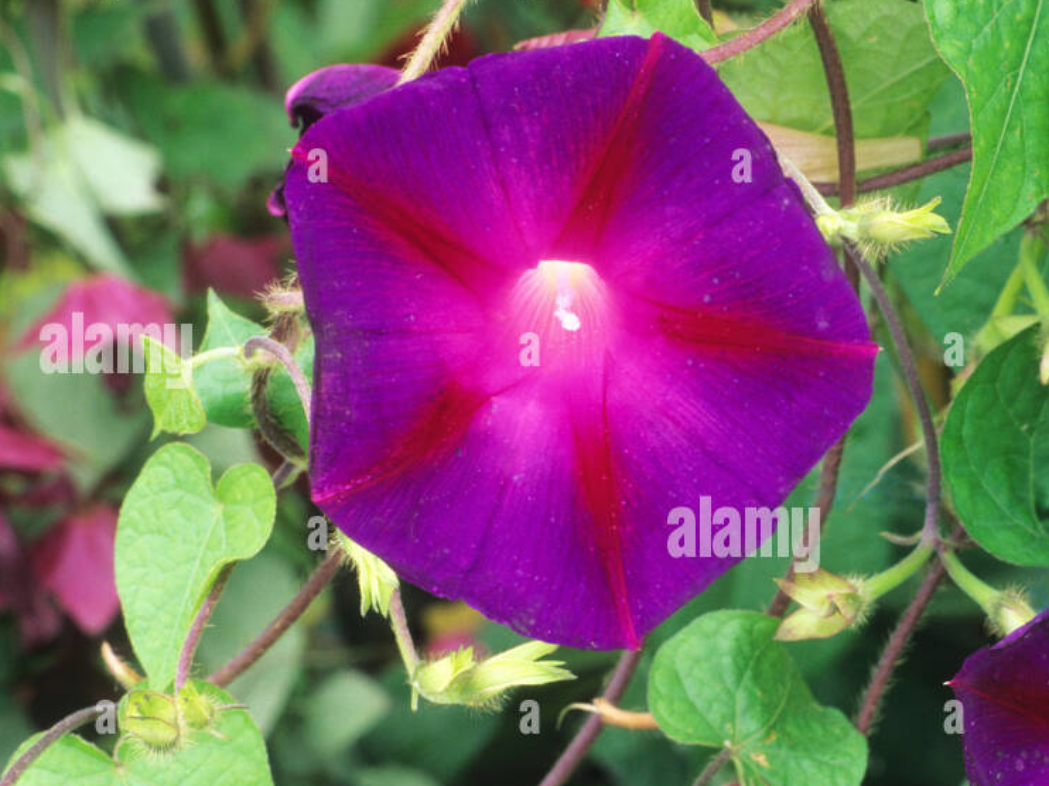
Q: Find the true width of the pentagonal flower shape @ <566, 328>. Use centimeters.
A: Approximately 6.7cm.
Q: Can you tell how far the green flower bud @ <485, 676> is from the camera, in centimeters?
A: Approximately 27.2cm.
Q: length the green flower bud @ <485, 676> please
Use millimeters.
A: Approximately 18mm.
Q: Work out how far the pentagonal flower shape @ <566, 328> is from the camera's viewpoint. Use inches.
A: Approximately 10.5in.
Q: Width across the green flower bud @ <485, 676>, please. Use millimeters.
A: Approximately 8mm.
